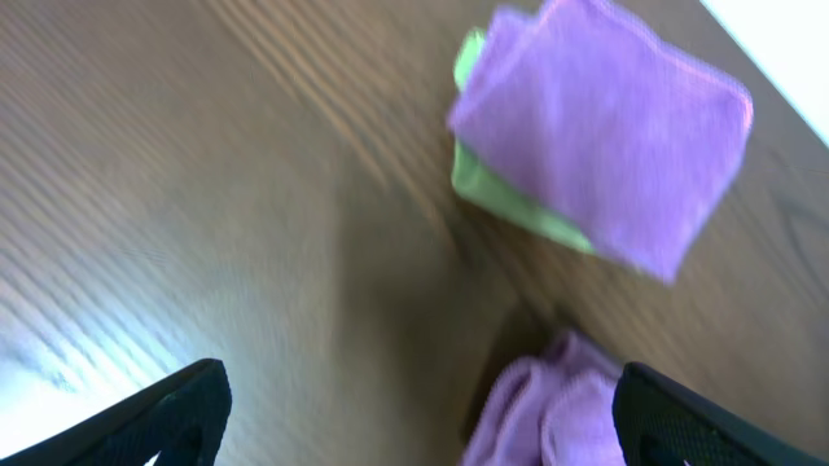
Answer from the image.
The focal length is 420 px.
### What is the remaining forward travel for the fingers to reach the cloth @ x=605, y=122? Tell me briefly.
The cloth @ x=605, y=122: 181 millimeters.

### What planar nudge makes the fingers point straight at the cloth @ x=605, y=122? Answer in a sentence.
Shift it 111 millimeters right and 22 millimeters up.

